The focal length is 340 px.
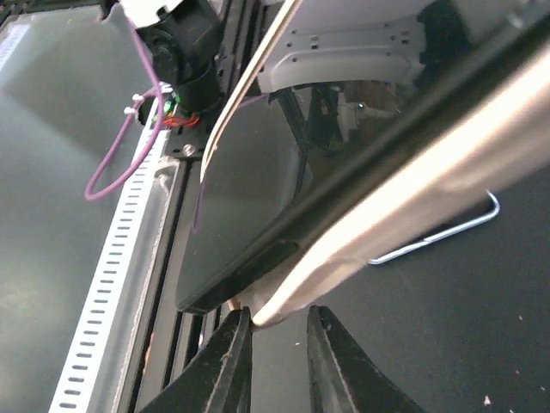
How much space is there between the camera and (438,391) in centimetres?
28.3

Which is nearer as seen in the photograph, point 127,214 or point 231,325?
point 231,325

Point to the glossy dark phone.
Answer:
(249,198)

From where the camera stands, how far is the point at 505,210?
13.74 inches

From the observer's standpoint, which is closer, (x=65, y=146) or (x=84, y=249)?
(x=84, y=249)

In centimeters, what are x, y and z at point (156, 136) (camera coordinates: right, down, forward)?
(-15.1, -9.3, 44.1)

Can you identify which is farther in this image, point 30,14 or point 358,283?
point 30,14

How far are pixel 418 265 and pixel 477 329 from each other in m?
0.074

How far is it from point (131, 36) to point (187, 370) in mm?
687

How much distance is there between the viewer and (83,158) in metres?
0.478

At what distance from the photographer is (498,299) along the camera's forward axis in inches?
12.19

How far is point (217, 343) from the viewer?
0.070m

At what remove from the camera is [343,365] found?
0.061 m

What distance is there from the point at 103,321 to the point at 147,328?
0.053 m

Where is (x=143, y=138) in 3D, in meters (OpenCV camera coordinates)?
(-0.182, -0.099, 0.479)

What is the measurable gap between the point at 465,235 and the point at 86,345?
41.0 cm

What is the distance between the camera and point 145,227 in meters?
0.407

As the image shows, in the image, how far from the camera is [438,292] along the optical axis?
32.1cm
